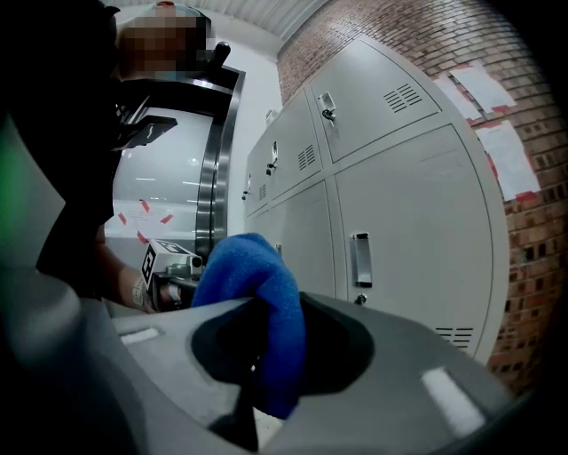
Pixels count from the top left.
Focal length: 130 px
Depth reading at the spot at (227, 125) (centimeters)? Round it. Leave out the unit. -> 85
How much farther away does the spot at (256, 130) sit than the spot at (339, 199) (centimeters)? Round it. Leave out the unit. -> 66
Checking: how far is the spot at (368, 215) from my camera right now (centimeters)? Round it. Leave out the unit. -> 23
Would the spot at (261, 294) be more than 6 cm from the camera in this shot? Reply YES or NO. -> YES
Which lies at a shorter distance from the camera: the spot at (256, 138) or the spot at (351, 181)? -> spot at (351, 181)
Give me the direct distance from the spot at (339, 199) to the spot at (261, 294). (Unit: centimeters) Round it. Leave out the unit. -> 27
